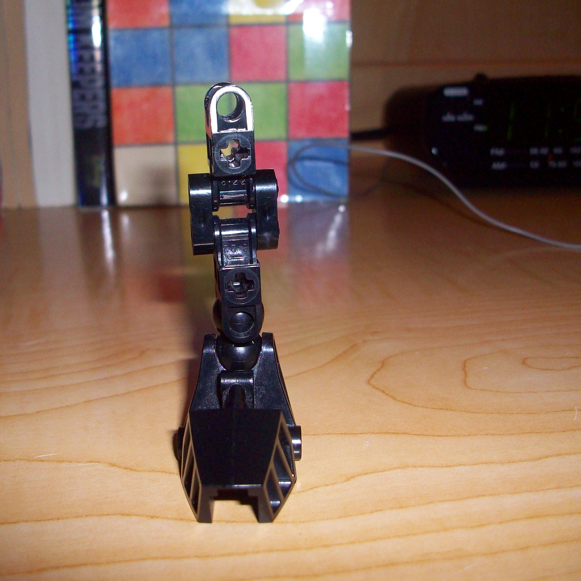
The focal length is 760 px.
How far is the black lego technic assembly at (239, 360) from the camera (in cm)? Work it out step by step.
Edge pixels: (211, 88), (209, 523)
True size: about 8.5 cm
Apparent size = sqrt((211 - 209)^2 + (523 - 88)^2) = 435 px
Depth = focal length * true size / apparent size = 760 * 8.5 / 435 = 14.9 cm
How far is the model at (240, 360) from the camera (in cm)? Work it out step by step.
Edge pixels: (209, 89), (209, 523)
True size: about 8.5 cm
Apparent size = 523 - 89 = 434 px
Depth = focal length * true size / apparent size = 760 * 8.5 / 434 = 14.9 cm
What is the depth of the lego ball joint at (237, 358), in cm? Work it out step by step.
Edge pixels: (240, 87), (240, 495)
True size: about 8.0 cm
Apparent size = 495 - 87 = 408 px
Depth = focal length * true size / apparent size = 760 * 8.0 / 408 = 14.9 cm
